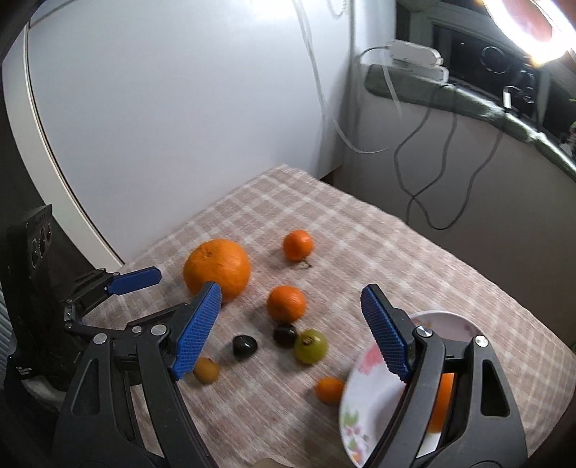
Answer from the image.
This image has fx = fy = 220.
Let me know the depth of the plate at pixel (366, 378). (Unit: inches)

5.8

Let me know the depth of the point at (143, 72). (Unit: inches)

7.1

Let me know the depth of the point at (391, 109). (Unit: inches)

17.0

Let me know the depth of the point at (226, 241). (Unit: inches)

9.2

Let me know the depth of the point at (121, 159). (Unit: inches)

8.7

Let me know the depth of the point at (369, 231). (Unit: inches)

11.6

